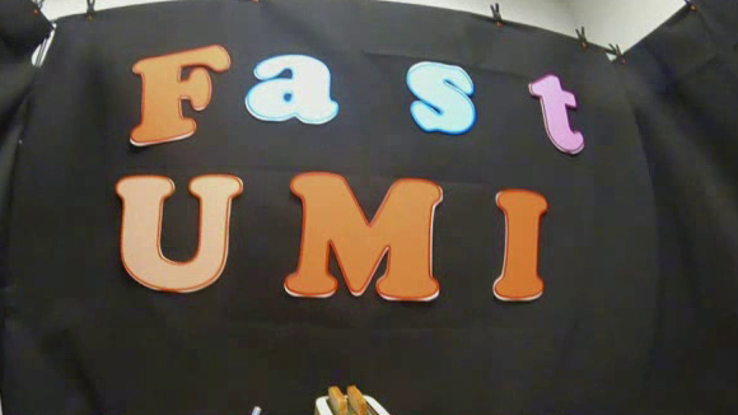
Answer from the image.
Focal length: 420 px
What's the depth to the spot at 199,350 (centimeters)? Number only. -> 80.4
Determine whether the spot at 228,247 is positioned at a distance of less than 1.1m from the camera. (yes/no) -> yes
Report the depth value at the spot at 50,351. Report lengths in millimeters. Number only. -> 702
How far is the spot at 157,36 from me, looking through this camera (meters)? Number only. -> 0.991
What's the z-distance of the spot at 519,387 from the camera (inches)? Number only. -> 38.5
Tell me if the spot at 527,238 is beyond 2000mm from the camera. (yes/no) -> no
